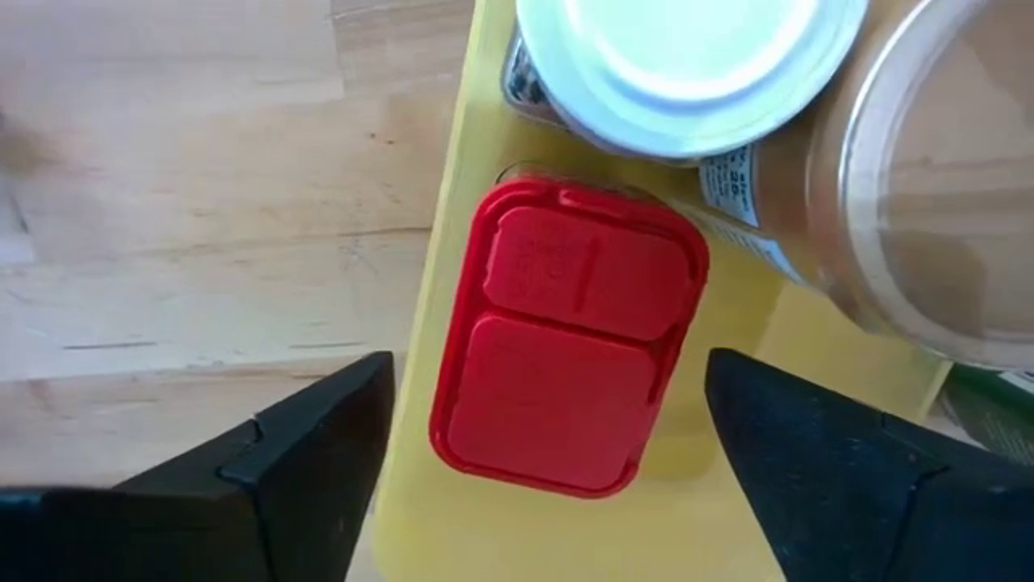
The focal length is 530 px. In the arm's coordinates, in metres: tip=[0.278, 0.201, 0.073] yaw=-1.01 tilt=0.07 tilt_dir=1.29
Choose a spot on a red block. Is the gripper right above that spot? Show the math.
Red block: at (569, 359)
Where the gripper would land: (564, 375)
Offset right in the picture ≈ 0.001 m
Offset up in the picture ≈ 0.004 m
Picture right, in the arm's axes = (cos(yaw), sin(yaw)) = (cos(-1.01), sin(-1.01)) = (0.532, -0.847)
Picture up, in the arm's axes = (-sin(yaw), cos(yaw)) = (0.847, 0.532)
Move = offset right * picture right + offset up * picture up = 0.001 * (0.532, -0.847) + 0.004 * (0.847, 0.532) = (0.004, 0.001) m
New position = tip + move = (0.278, 0.201) + (0.004, 0.001) = (0.282, 0.202) m
Distance to move = sqrt(0.004^2 + 0.001^2) = 0.004 m
Lined up (within 0.02 m)? 0.004 < 0.02, so yes
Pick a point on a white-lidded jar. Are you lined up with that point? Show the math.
White-lidded jar: at (687, 65)
Where the gripper would land: (564, 375)
Offset right in the picture ≈ 0.013 m
Offset up in the picture ≈ 0.058 m
Picture right, in the arm's axes = (cos(yaw), sin(yaw)) = (cos(-1.01), sin(-1.01)) = (0.532, -0.847)
Picture up, in the arm's axes = (-sin(yaw), cos(yaw)) = (0.847, 0.532)
Move = offset right * picture right + offset up * picture up = 0.013 * (0.532, -0.847) + 0.058 * (0.847, 0.532) = (0.056, 0.020) m
New position = tip + move = (0.278, 0.201) + (0.056, 0.020) = (0.334, 0.221) m
Distance to move = sqrt(0.056^2 + 0.020^2) = 0.059 m
Lined up (within 0.02 m)? 0.059 >= 0.02, so no
